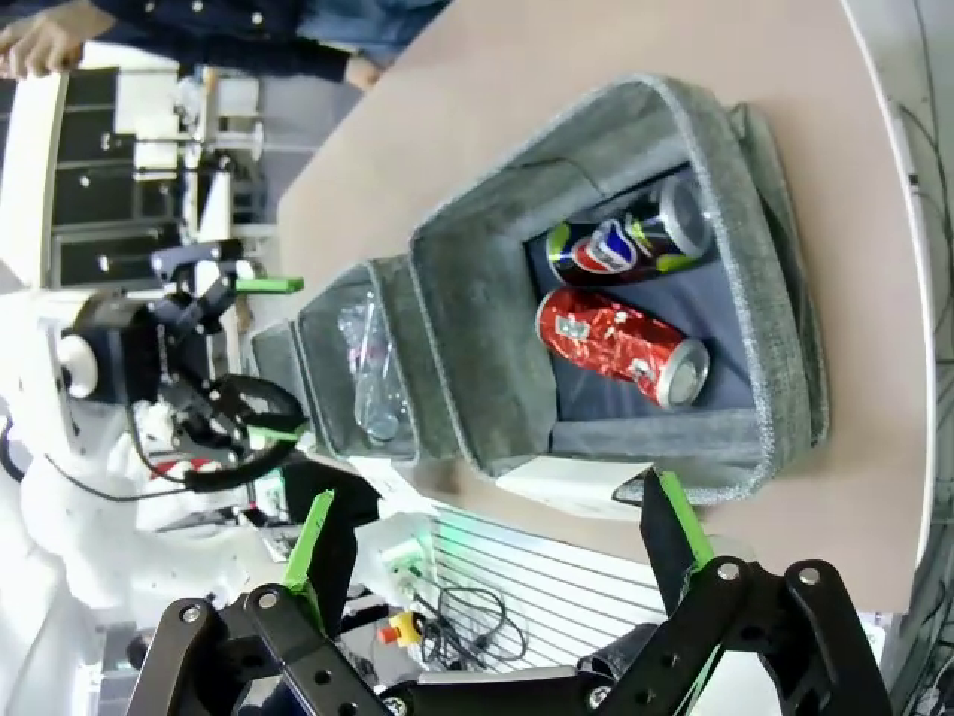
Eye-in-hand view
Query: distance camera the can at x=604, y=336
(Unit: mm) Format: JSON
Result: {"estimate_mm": 366}
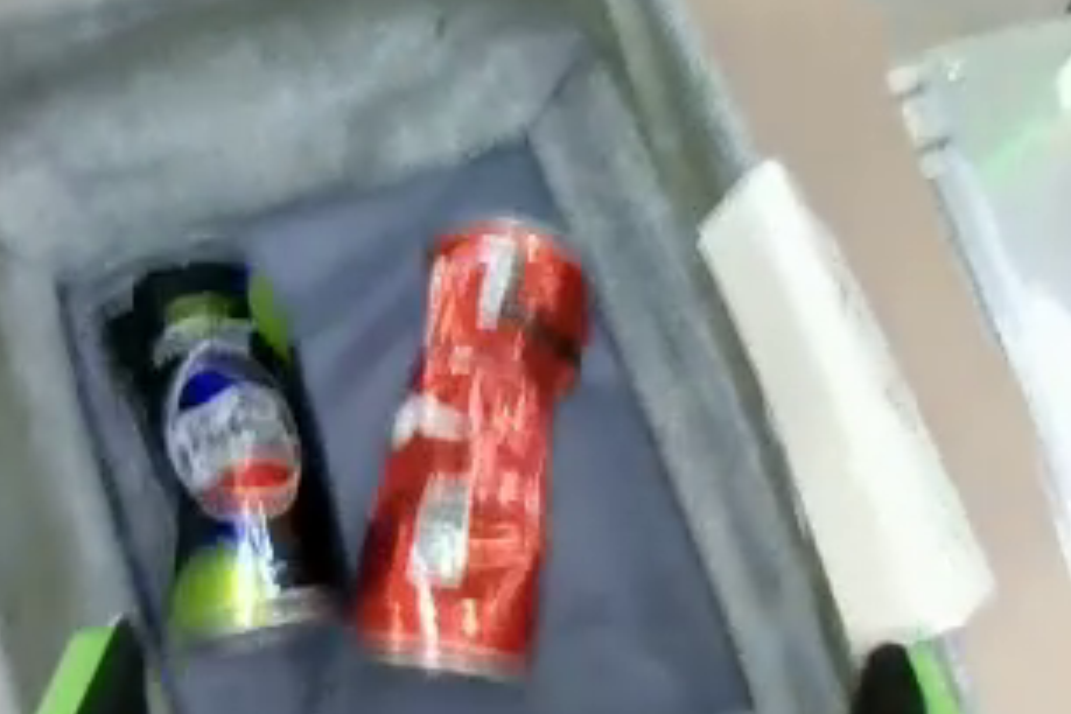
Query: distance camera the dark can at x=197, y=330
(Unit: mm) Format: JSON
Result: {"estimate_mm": 353}
